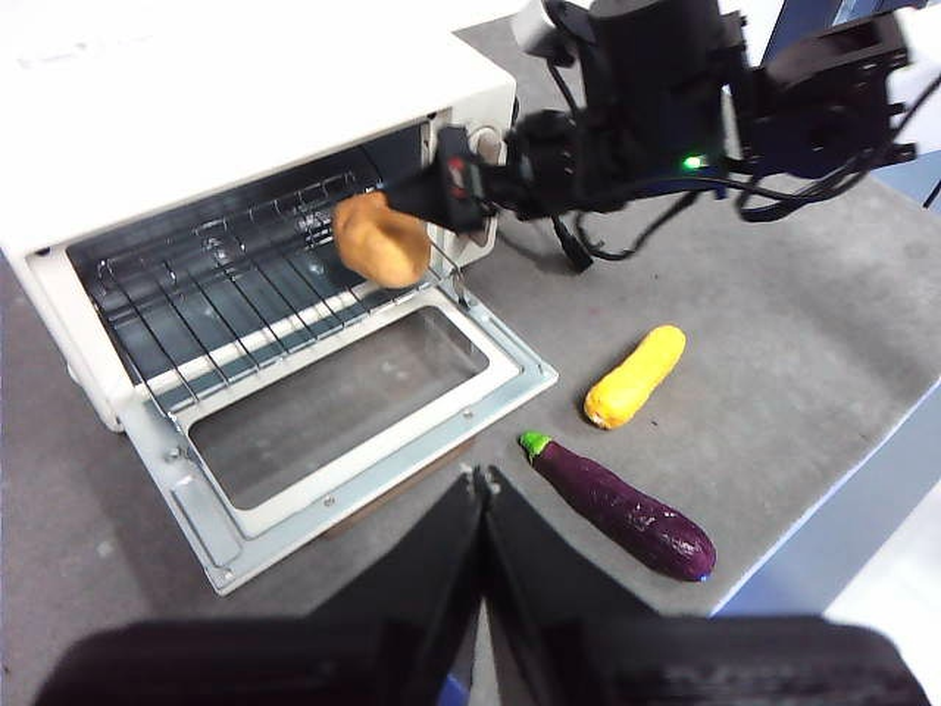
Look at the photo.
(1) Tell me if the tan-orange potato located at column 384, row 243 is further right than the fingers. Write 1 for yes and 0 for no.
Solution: 0
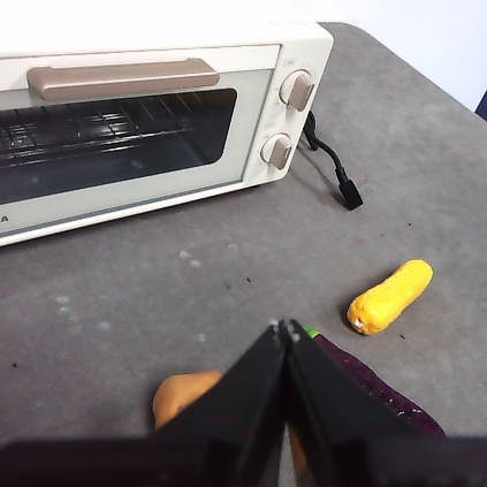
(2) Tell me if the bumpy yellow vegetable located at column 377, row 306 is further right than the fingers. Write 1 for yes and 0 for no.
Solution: 1
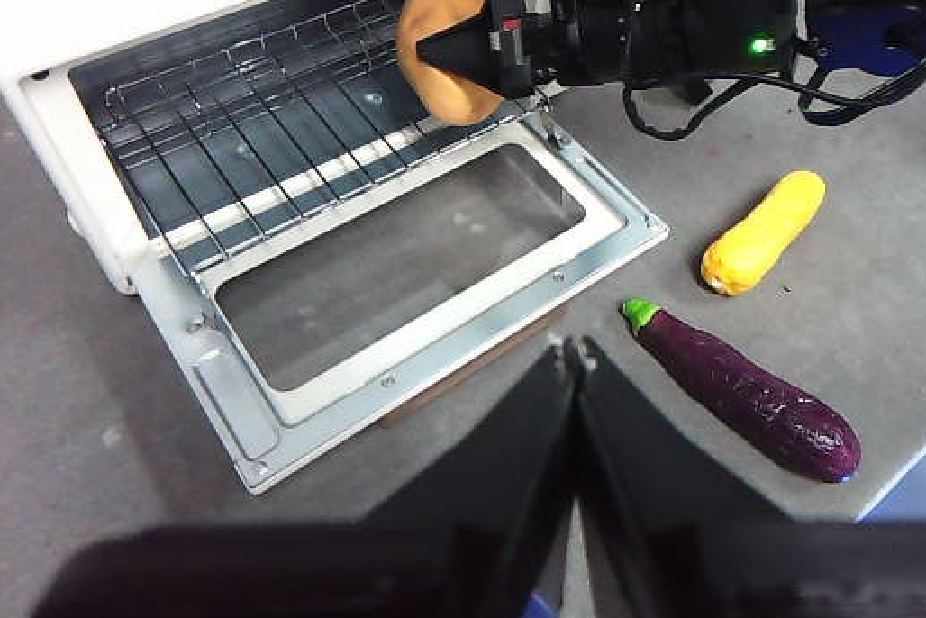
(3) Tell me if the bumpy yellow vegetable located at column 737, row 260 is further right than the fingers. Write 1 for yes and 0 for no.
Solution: 1
